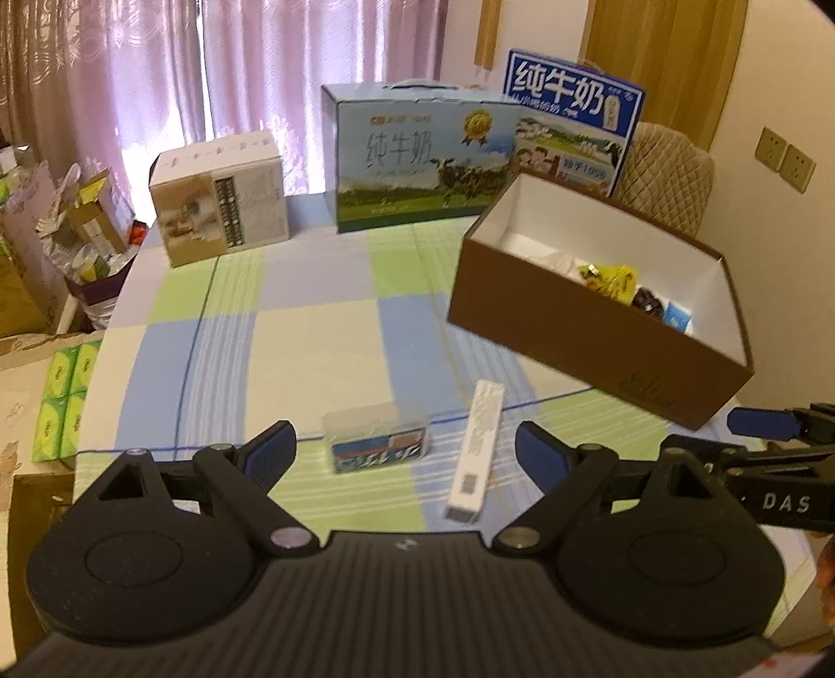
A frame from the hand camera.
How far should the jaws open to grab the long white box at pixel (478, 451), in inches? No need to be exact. 1 inch
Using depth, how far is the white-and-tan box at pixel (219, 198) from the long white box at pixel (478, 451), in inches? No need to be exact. 17 inches
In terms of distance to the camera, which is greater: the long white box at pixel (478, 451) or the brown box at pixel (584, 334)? The brown box
